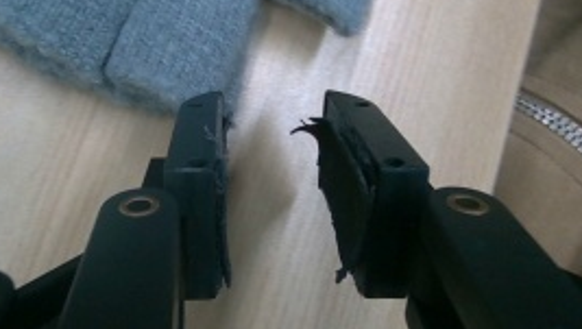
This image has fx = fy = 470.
Looking through the camera, the spot at [485, 123] is about 14.3 centimetres away.
Looking through the camera, the spot at [64, 214] is about 10.3 centimetres away.
Looking through the camera, the spot at [51, 218] is about 10.2 centimetres away.
Looking through the camera, the spot at [205, 184] is about 7.2 centimetres away.
